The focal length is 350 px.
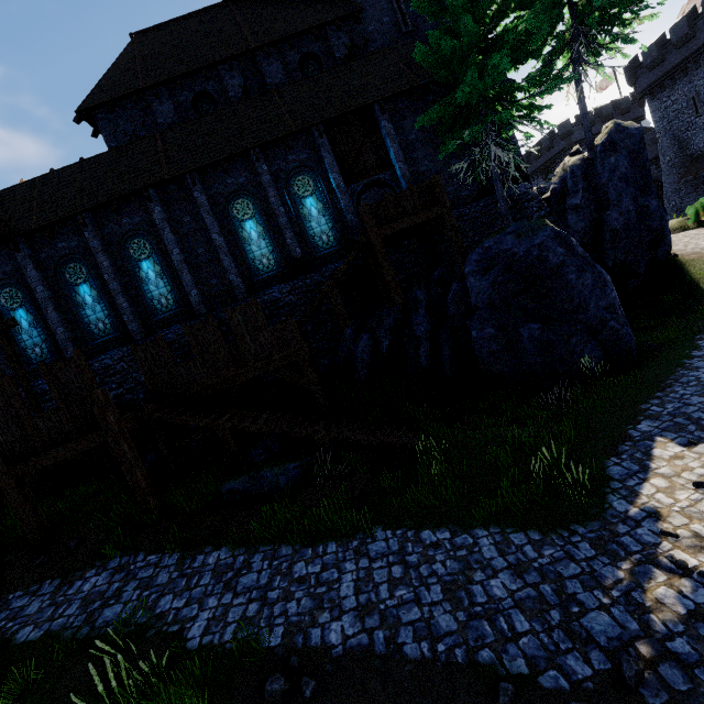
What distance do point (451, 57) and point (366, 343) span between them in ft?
36.5

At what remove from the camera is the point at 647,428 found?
8922 mm

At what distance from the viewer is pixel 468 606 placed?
5742 millimetres

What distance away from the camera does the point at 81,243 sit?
15734 mm

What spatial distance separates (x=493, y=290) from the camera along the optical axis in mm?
13141

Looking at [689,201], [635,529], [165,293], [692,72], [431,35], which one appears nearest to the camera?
[635,529]

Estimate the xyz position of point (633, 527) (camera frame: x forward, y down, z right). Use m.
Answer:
(6.37, 3.18, 5.09)

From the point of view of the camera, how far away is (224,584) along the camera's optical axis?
7.45m

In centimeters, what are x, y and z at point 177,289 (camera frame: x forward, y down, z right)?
(1608, -284, -796)

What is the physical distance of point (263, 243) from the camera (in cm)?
1641

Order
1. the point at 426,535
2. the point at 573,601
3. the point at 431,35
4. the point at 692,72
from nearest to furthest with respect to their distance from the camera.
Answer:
the point at 573,601
the point at 426,535
the point at 431,35
the point at 692,72

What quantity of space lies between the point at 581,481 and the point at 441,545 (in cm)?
319

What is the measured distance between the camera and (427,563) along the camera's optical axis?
22.4 feet

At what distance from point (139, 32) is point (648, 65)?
41240 millimetres

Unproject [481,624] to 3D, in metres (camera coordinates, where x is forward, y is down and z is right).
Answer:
(5.42, 4.19, 1.99)

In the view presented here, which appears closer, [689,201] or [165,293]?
[165,293]

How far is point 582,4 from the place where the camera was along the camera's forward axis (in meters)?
13.8

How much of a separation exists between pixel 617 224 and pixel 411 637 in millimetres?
17336

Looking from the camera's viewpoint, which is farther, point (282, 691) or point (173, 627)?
point (173, 627)

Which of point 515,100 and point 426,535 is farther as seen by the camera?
point 515,100

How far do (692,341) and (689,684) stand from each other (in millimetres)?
12588

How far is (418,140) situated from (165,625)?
19265 millimetres

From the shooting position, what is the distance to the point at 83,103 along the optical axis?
58.3ft
